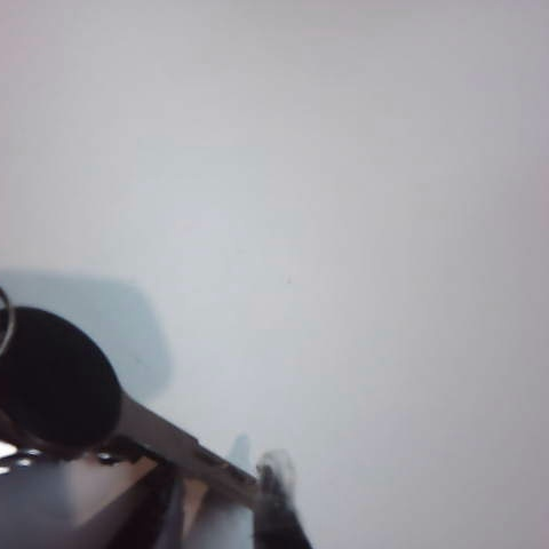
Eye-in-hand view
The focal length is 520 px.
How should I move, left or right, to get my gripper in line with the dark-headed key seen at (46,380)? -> Left.
